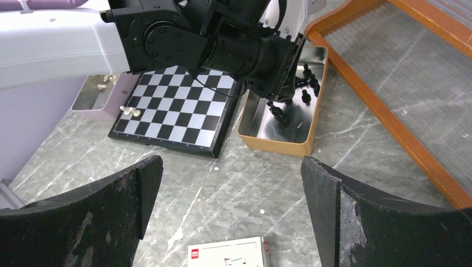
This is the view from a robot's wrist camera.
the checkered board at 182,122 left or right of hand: left
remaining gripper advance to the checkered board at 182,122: 246 millimeters
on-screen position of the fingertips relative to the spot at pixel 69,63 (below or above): below
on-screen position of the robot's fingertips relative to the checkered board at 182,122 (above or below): below
